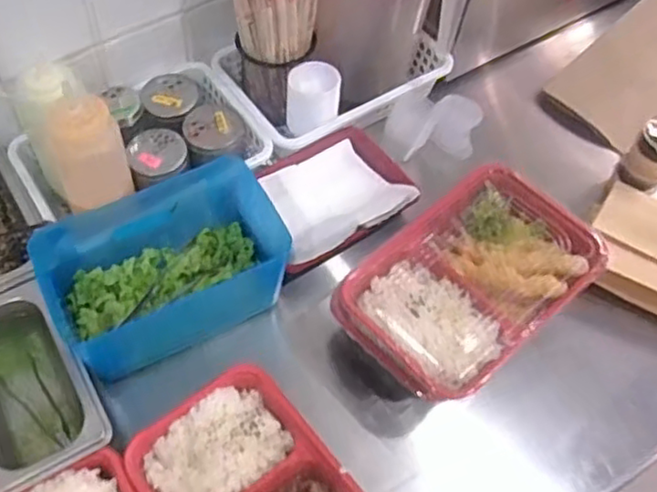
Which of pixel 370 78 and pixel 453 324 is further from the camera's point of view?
pixel 370 78

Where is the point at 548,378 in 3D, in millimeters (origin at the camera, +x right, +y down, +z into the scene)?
(199, 121, 643)

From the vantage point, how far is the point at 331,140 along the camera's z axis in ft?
2.498

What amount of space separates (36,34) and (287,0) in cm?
24.5

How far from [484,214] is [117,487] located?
40.7 centimetres

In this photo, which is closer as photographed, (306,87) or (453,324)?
(453,324)

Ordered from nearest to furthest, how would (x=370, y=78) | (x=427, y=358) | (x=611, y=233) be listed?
(x=427, y=358)
(x=611, y=233)
(x=370, y=78)

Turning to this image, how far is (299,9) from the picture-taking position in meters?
0.676

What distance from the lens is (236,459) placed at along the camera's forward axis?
542 mm

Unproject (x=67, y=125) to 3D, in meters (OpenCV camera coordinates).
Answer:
(-0.220, -0.101, 0.547)

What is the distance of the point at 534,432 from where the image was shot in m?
0.632

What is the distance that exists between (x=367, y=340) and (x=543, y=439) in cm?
18.8

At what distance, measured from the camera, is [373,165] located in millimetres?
744

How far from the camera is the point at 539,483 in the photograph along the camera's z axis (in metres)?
0.621

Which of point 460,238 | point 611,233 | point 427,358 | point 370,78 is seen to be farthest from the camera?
point 370,78

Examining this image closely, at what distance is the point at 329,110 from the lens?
29.47 inches

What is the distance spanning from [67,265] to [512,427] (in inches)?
17.32

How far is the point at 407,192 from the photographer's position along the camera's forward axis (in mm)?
688

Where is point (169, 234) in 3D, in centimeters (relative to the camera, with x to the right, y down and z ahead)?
(-17.0, -1.2, 70.2)

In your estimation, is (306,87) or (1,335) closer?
(1,335)

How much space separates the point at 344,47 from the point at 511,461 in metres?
0.458

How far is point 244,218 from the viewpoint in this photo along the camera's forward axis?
0.675m

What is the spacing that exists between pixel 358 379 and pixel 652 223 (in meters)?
0.340
